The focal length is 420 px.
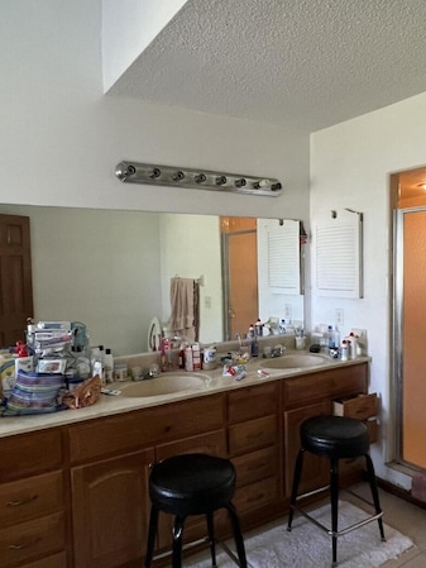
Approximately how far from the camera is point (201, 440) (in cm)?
211

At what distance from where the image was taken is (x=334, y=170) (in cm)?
296

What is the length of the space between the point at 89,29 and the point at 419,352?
2.66m

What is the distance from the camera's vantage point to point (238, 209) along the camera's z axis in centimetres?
281

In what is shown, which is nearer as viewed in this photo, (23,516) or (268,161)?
(23,516)

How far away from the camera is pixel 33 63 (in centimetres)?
213

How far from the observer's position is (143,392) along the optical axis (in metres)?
2.25

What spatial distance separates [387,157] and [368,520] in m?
2.10

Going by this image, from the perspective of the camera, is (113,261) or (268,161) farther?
(268,161)

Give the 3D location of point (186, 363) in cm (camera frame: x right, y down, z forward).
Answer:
(-16, 49, 256)

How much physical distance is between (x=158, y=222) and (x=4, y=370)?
3.73ft

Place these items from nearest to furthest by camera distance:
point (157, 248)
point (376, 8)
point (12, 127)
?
point (376, 8)
point (12, 127)
point (157, 248)

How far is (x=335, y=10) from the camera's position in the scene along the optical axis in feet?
5.31

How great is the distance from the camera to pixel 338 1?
1.57 metres

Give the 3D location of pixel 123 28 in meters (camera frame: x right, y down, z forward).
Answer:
(-0.43, -1.23, 2.06)

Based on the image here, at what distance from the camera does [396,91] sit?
2.39m

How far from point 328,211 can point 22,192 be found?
1.99 m

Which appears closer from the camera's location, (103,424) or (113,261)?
(103,424)

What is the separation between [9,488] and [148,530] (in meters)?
0.66

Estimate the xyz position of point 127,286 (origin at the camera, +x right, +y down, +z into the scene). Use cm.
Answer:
(-49, 2, 244)

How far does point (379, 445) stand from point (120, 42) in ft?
9.26

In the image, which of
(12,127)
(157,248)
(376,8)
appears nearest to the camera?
(376,8)

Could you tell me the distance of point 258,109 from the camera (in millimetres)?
2648
